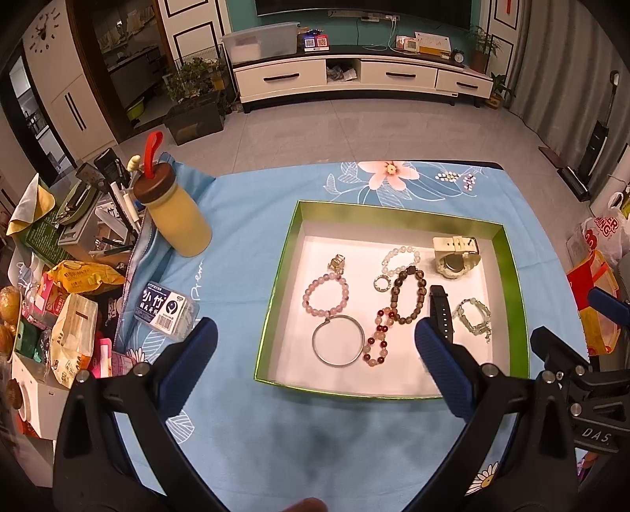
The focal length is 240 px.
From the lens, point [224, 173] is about 113.1 cm away.
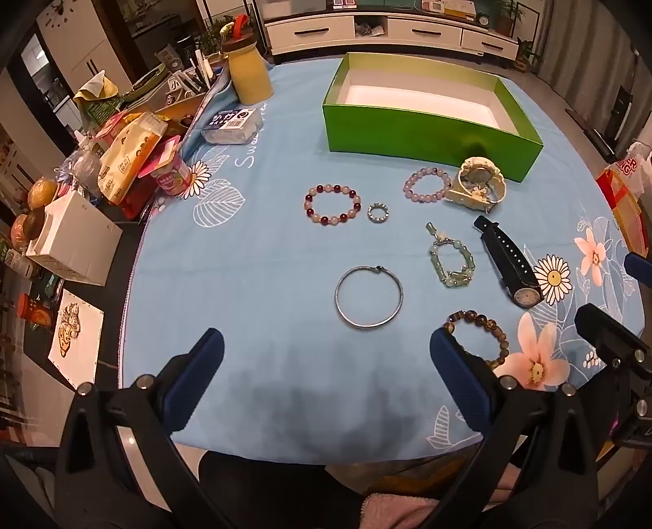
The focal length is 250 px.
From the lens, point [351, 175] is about 28.3 cm away.
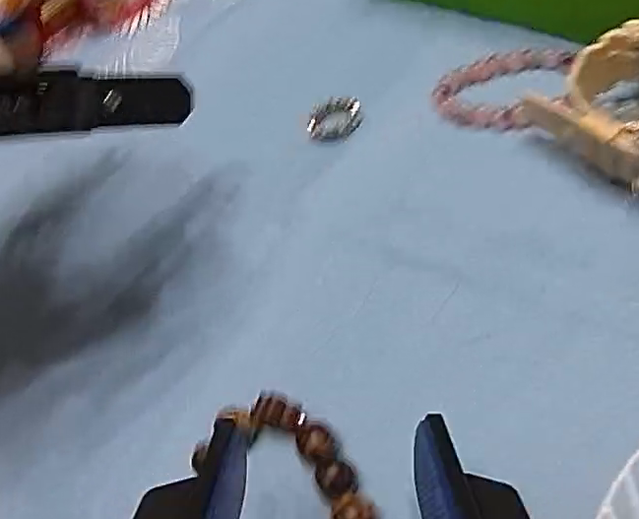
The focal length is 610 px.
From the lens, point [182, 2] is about 40.3 cm away.
